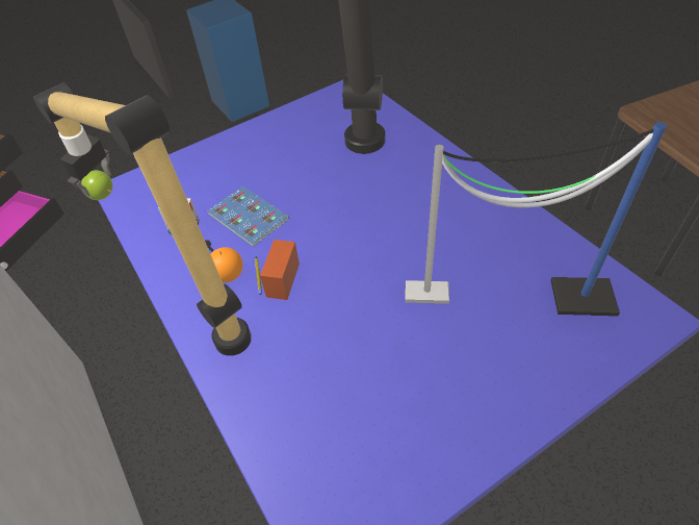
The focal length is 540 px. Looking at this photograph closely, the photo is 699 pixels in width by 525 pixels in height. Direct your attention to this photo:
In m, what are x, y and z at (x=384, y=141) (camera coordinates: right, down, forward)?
(0.096, -0.338, 1.515)

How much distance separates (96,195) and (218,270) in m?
0.362

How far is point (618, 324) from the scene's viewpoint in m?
1.106

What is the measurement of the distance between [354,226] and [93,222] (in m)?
1.553

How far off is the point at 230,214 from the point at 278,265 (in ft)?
0.942

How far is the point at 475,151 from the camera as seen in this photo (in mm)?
2519

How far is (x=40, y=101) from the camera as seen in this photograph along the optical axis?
3.380ft

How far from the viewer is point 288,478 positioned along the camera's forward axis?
93.8cm

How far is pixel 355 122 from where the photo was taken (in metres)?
1.464

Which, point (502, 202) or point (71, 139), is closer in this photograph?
point (502, 202)

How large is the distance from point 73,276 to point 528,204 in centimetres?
188.0

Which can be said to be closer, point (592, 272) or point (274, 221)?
point (592, 272)

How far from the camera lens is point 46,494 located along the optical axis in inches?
37.56

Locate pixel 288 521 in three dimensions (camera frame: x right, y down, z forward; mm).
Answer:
(-101, 428, 892)

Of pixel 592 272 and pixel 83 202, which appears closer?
pixel 592 272

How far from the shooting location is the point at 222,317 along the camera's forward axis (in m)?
1.012

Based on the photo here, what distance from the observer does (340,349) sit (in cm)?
110.2
